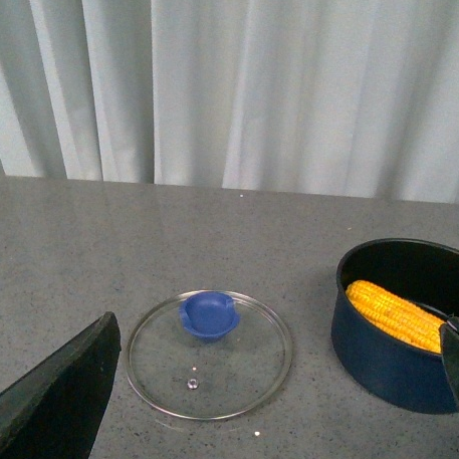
Need the left-right offset of the lid @ (194, 379) wrt the fingertips. 5.1 centimeters to the left
How far forward until the jaws are level with the lid @ (194, 379)? Approx. 18.7 centimeters
how far do the fingers have to go forward to get to the corn Approx. 22.3 centimeters
Tell me which way, left or right, the TCP should go for the corn. Right
